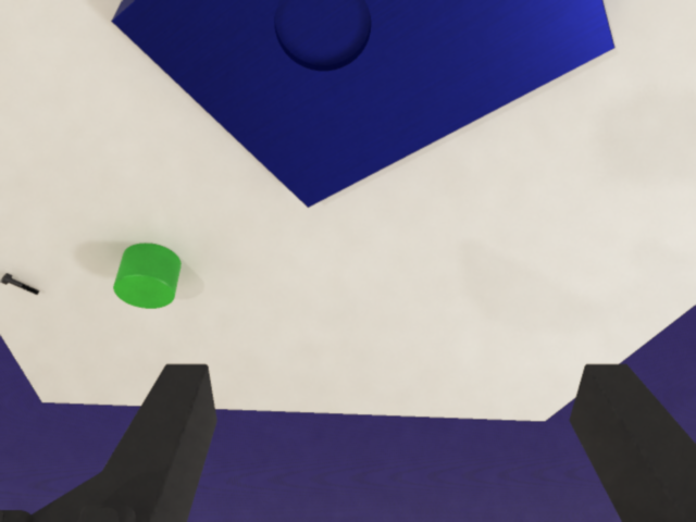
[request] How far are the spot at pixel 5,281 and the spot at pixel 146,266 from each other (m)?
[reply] 0.109 metres.
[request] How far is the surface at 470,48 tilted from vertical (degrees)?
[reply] 90°.
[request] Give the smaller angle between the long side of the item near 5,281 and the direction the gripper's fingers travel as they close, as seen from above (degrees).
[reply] 53°.
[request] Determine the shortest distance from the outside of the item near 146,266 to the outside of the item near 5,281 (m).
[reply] 0.072 metres.
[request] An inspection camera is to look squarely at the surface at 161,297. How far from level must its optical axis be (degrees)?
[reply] 90°.
